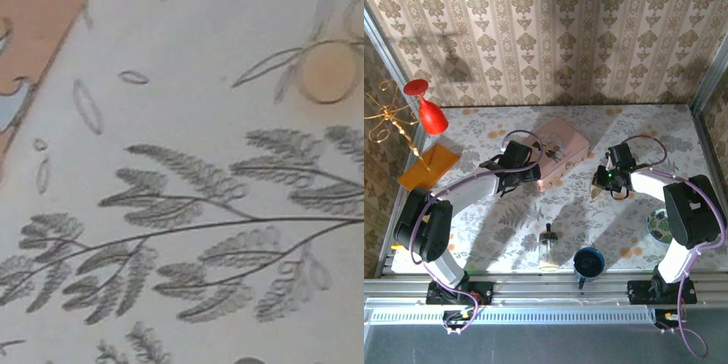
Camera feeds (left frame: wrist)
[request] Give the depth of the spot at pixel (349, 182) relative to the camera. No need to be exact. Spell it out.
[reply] four inches
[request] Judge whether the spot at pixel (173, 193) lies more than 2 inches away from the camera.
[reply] yes
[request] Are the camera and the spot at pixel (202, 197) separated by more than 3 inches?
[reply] yes
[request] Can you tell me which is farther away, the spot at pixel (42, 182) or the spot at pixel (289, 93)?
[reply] the spot at pixel (42, 182)
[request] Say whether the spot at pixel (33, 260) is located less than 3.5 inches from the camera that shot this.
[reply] no
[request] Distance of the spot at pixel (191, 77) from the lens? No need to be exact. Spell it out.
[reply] five inches
